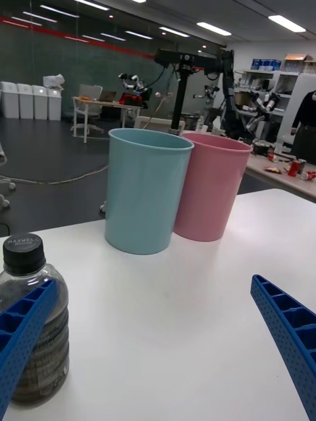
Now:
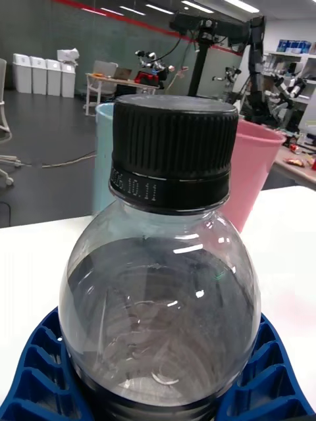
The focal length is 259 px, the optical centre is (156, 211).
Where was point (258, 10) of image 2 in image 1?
[230, 34]
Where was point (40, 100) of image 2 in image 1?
[28, 125]
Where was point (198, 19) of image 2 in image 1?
[178, 54]
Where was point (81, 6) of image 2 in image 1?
[64, 35]
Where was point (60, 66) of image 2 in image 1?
[47, 92]
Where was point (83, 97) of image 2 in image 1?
[70, 119]
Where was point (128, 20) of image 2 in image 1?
[109, 45]
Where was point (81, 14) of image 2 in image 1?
[64, 42]
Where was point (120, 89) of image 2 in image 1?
[105, 111]
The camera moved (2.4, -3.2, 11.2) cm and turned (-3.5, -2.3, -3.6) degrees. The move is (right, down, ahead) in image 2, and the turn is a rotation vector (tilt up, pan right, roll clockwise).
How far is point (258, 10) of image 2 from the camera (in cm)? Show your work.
Match in image 1: (230, 34)
Lens distortion: small
Corrected for the turn = (230, 34) rotated by (3.5, 2.3, 3.6) degrees = (257, 13)
Parallax in y = 13 - 10 = 3 px, too small to triangulate
Depth by eye ~ 620.2 cm
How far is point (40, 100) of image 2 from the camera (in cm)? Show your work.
Match in image 1: (28, 125)
Lens distortion: small
Corrected for the turn = (28, 125) rotated by (3.5, 2.3, 3.6) degrees = (44, 101)
Parallax in x = 44 - 40 = 4 px, too small to triangulate
Depth by eye ~ 540.0 cm
